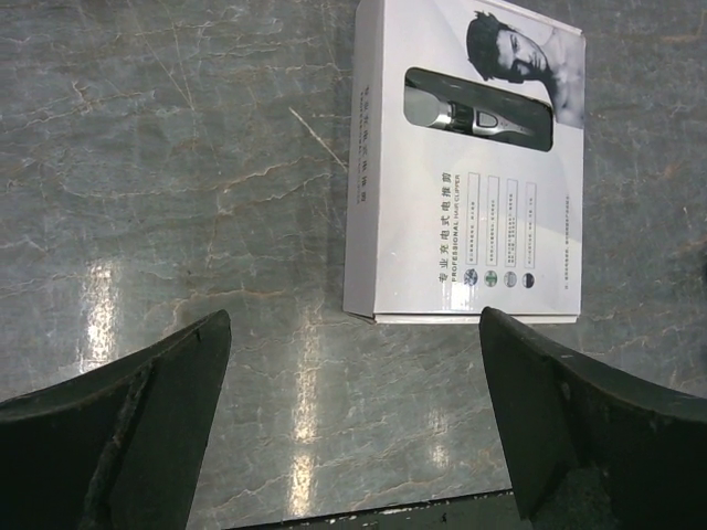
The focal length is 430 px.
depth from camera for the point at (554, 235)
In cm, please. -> 38.1 cm
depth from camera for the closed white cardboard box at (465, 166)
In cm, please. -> 34.4 cm
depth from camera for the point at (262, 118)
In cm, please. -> 34.4 cm
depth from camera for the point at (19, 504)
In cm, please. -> 6.0 cm
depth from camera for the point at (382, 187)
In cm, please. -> 31.5 cm
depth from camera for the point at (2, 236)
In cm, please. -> 27.7 cm
